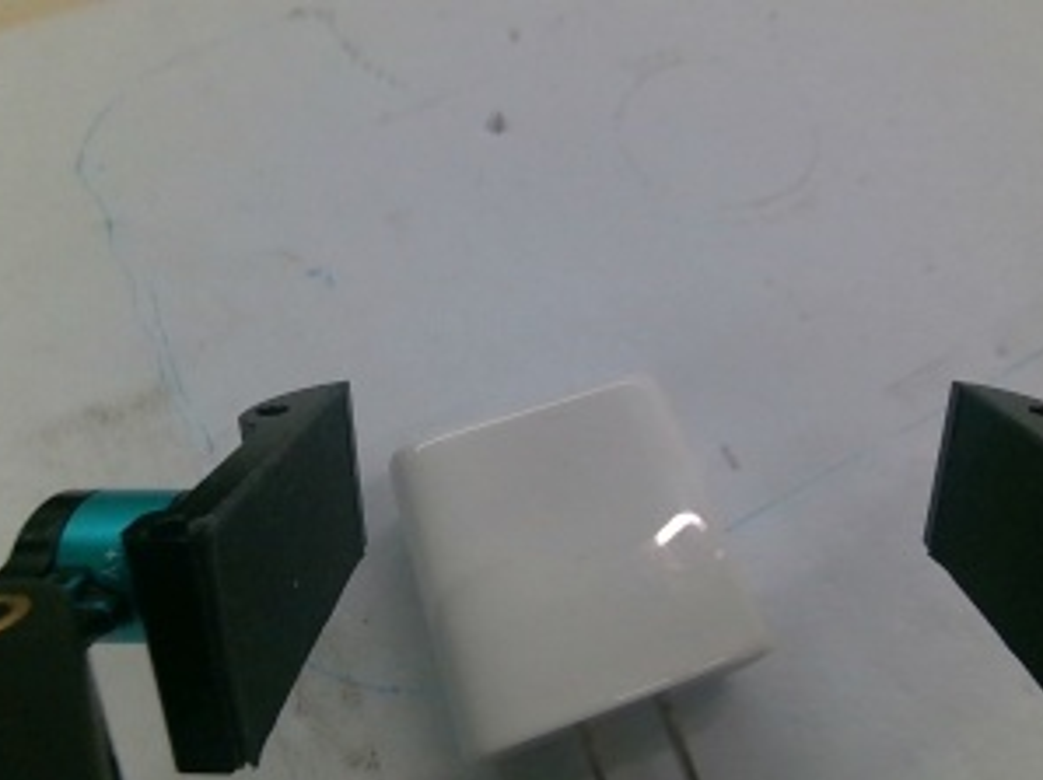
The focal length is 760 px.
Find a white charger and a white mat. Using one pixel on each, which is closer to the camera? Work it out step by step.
White charger: at (582, 561), depth: about 11.5 cm
White mat: at (817, 225), depth: about 17.6 cm
Compare the depths: 11.5 < 17.6
Closer to the camera: white charger
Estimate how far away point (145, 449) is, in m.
0.15
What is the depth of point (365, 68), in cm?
19.7
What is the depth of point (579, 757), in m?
0.13
